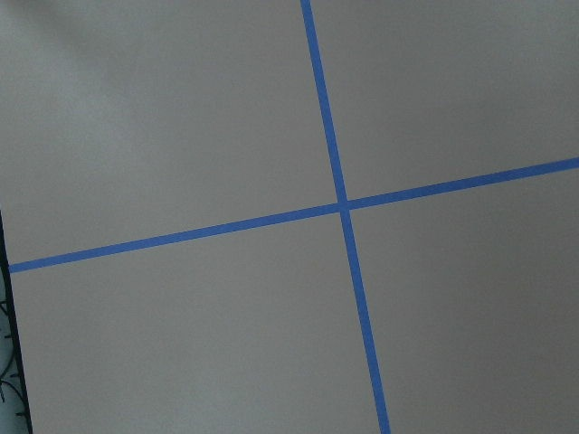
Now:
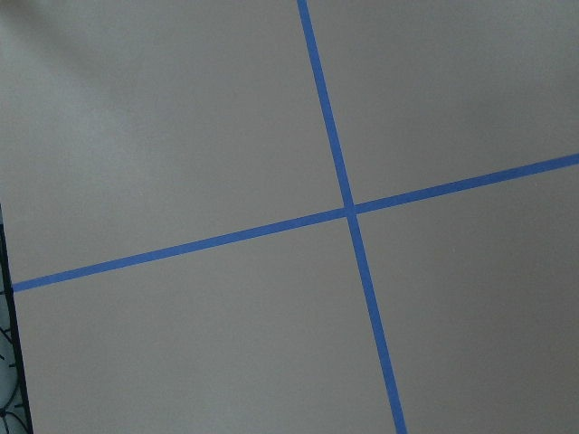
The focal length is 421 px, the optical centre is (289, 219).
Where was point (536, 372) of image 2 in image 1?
[515, 370]
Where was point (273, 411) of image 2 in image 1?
[261, 397]
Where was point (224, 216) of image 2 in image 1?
[219, 206]
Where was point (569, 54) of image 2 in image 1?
[568, 59]
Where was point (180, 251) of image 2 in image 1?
[175, 239]
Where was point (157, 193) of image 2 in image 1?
[154, 180]
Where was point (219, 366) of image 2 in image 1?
[210, 352]
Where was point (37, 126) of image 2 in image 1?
[34, 108]
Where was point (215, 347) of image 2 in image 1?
[207, 334]
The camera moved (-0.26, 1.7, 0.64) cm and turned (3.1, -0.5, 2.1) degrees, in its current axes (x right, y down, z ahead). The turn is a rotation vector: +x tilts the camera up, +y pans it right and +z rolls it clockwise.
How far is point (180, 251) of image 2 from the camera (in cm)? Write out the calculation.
In image 1: (175, 239)
Lens distortion: small
Without the rotation = (175, 239) rotated by (-3.1, 0.5, -2.1) degrees = (180, 266)
Parallax in y = 266 − 251 = 15 px
Pixels from centre = 266 − 219 = 47 px
Depth = (focal length × move down − pixels from centre × move ahead) ÷ parallax = (421 × 1.7 − 47 × 0.64) ÷ 15 = (715.7 − 30.08) ÷ 15 = 685.62 ÷ 15 = 45.7 cm
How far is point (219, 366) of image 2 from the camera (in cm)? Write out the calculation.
In image 1: (210, 352)
Lens distortion: small
Without the rotation = (210, 352) rotated by (-3.1, 0.5, -2.1) degrees = (218, 380)
Parallax in y = 380 − 366 = 14 px
Pixels from centre = 380 − 219 = 161 px
Depth = (focal length × move down − pixels from centre × move ahead) ÷ parallax = (421 × 1.7 − 161 × 0.64) ÷ 14 = (715.7 − 103.04) ÷ 14 = 612.66 ÷ 14 = 43.8 cm
